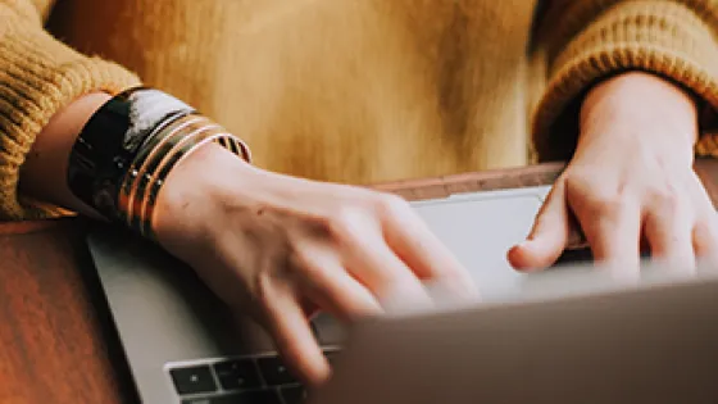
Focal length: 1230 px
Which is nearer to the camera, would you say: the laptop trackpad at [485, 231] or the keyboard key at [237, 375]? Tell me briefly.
It's the keyboard key.

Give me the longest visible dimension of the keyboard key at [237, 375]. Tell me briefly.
Best guess, 1.7cm.

